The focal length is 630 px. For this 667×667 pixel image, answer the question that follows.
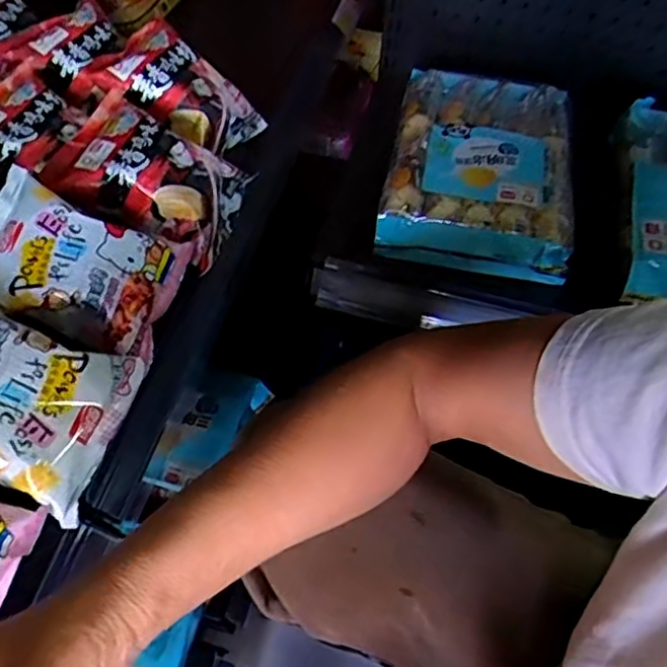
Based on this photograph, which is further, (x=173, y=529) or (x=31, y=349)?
(x=31, y=349)

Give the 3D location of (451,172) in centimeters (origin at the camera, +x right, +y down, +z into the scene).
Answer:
(11.8, -16.0, 63.1)

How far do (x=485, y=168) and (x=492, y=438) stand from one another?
349 millimetres

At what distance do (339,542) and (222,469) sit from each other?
0.12 metres

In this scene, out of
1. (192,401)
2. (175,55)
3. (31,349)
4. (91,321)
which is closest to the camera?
(31,349)

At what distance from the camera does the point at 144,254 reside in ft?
1.77

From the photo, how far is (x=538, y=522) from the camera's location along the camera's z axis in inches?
19.79

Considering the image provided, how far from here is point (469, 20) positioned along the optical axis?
788mm

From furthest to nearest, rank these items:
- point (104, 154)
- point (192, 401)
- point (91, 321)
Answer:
1. point (192, 401)
2. point (104, 154)
3. point (91, 321)

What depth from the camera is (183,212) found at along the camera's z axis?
583 millimetres

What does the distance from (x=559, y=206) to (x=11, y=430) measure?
20.26 inches

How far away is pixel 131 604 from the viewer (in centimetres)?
29.2

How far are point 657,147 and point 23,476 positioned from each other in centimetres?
69.7

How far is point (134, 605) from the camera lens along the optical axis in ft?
0.96

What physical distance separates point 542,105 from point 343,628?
1.901ft

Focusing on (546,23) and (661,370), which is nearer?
(661,370)

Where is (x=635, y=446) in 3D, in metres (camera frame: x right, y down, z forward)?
(0.135, 0.050, 0.283)

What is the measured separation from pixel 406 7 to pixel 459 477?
59.8cm

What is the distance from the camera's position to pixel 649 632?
0.28m

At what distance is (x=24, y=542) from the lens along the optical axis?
432 mm

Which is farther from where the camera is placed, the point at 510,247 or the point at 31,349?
the point at 510,247

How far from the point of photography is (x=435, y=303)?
62.4 centimetres

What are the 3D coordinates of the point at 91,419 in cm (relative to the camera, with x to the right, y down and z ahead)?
(-17.9, 6.4, 47.0)
